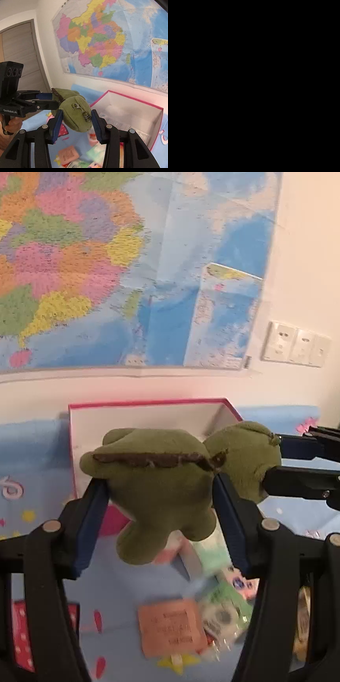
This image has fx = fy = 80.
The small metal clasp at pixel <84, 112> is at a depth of 11.7 centimeters.
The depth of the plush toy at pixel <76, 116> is 11.3 centimeters.
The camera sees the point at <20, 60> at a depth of 102.8 centimeters.
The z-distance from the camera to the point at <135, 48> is 23.8 centimeters.
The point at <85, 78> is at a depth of 57.3 centimeters.
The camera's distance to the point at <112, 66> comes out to 35.9 centimeters.
